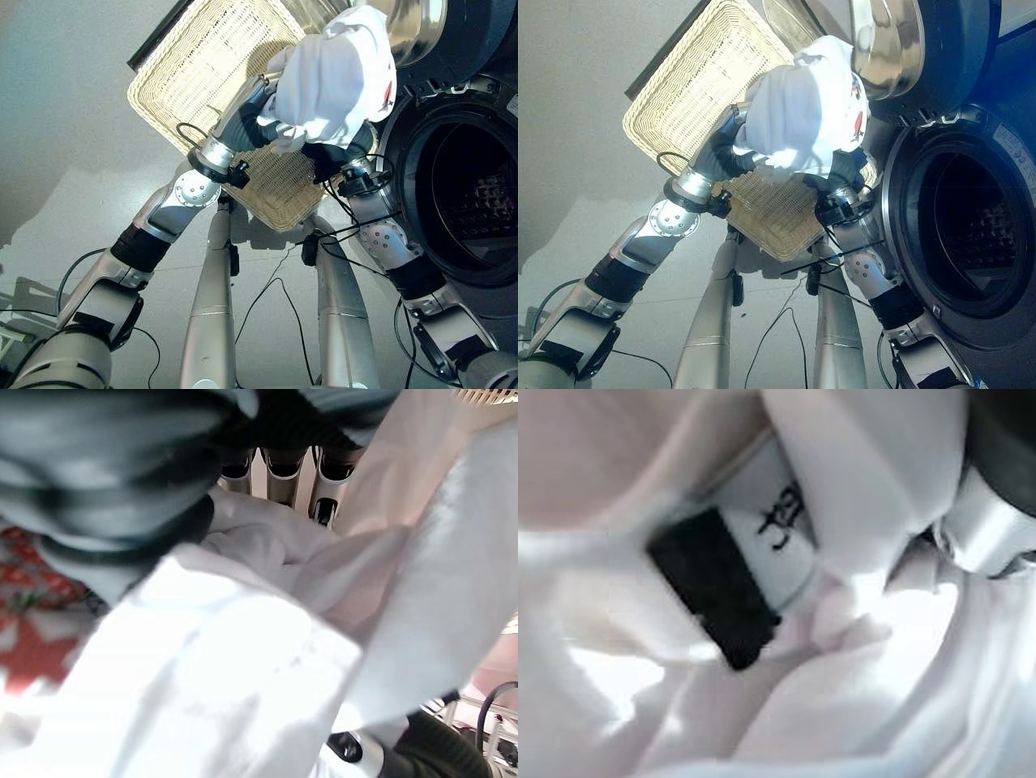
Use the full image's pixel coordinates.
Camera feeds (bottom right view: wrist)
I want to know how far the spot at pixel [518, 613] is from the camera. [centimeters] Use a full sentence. Measured from the camera, the spot at pixel [518, 613] is 9.6 centimeters away.
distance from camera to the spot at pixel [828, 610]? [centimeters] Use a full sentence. The z-distance from the camera to the spot at pixel [828, 610] is 9.1 centimeters.
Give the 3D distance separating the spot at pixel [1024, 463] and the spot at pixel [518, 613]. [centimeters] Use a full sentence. The spot at pixel [1024, 463] and the spot at pixel [518, 613] sit about 8.4 centimeters from each other.
